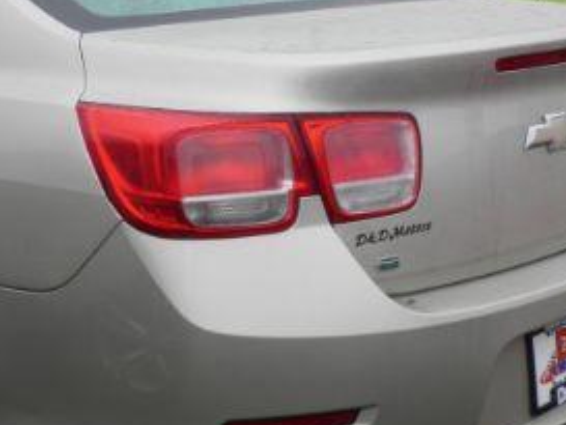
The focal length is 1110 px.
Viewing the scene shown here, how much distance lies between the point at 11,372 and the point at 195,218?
1.58ft

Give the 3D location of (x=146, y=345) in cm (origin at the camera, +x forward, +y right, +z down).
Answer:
(179, -22, 21)

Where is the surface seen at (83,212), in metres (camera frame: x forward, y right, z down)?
(1.85, -0.33, 0.00)

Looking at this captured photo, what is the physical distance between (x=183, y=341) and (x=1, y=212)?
452 mm

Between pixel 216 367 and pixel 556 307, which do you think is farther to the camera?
pixel 556 307

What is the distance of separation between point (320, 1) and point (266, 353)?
1025 mm

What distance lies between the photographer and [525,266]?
2159mm

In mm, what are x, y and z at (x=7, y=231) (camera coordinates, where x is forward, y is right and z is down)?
(1950, -492, 33)

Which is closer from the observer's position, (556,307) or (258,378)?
(258,378)

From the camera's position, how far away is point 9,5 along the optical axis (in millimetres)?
2194

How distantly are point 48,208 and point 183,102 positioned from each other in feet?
0.98

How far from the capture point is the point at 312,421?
184 cm

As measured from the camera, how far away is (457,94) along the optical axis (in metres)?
2.02

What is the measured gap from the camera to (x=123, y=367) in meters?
1.82

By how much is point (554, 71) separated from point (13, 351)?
45.3 inches

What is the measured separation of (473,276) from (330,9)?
70cm

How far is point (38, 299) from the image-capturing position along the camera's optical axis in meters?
1.91

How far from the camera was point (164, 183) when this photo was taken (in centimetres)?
180

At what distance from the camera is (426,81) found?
197 cm

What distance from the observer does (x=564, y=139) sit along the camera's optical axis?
7.28ft
